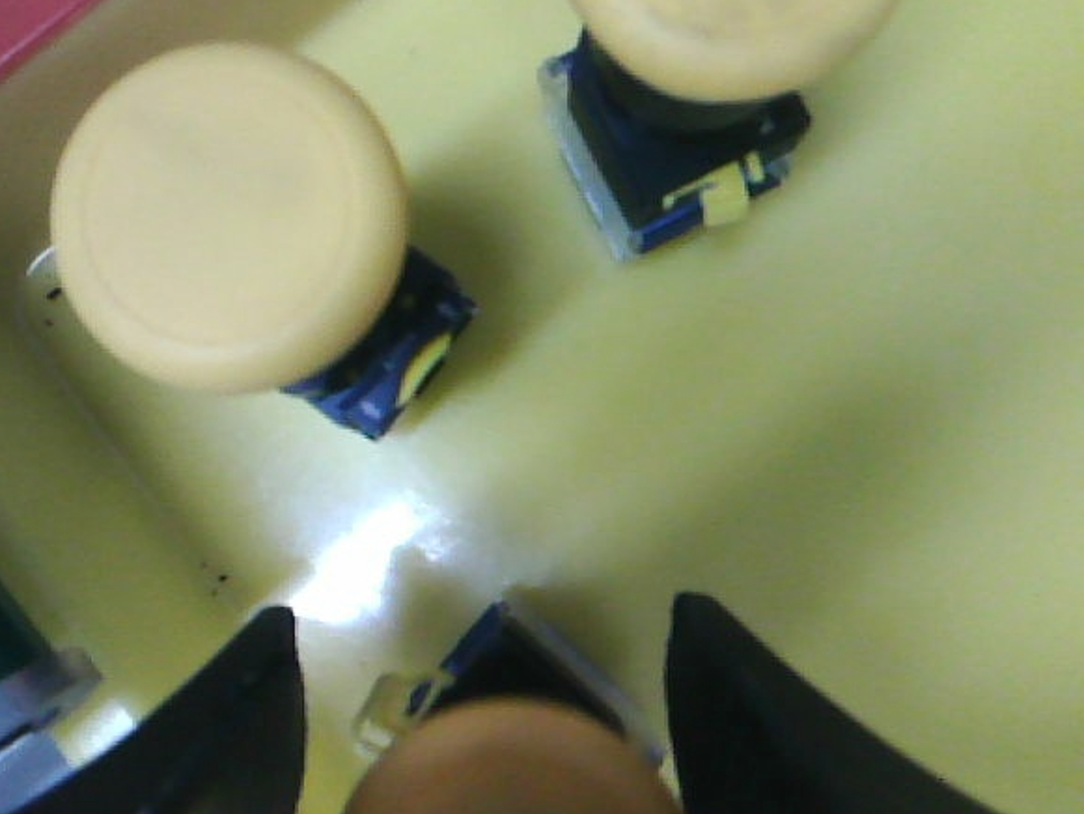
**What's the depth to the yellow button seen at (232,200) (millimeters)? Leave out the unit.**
99

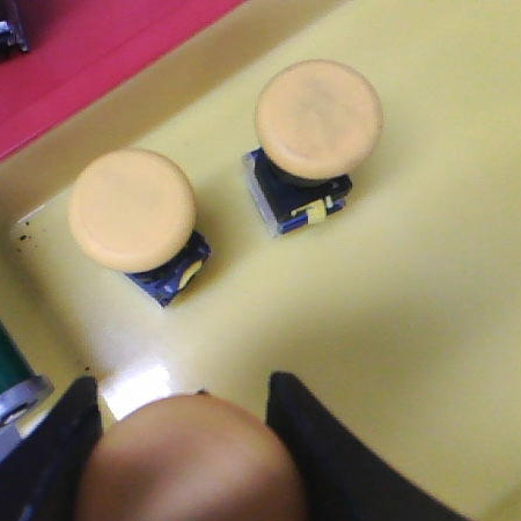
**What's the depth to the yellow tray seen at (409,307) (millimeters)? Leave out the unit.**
236

